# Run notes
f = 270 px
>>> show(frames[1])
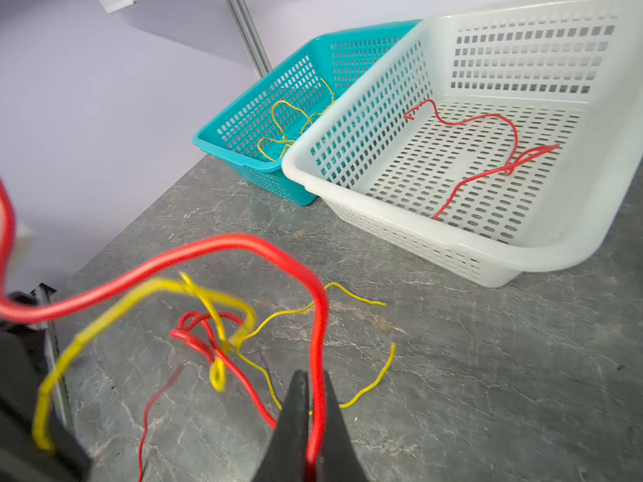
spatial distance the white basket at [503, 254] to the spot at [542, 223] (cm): 13.0
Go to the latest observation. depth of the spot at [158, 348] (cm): 34.5
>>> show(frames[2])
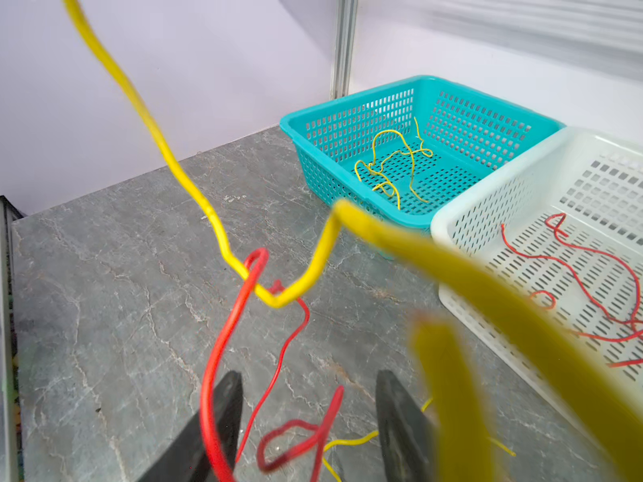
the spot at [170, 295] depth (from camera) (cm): 31.2
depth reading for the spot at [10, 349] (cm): 26.4
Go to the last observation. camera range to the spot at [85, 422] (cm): 23.1
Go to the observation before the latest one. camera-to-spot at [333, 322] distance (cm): 28.9
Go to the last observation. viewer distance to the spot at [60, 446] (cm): 22.0
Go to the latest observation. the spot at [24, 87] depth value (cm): 34.3
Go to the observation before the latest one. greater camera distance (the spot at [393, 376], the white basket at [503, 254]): spot at [393, 376]
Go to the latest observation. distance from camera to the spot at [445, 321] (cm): 30.6
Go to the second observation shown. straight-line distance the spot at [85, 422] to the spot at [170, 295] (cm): 12.3
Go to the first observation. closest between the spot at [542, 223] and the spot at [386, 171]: spot at [542, 223]
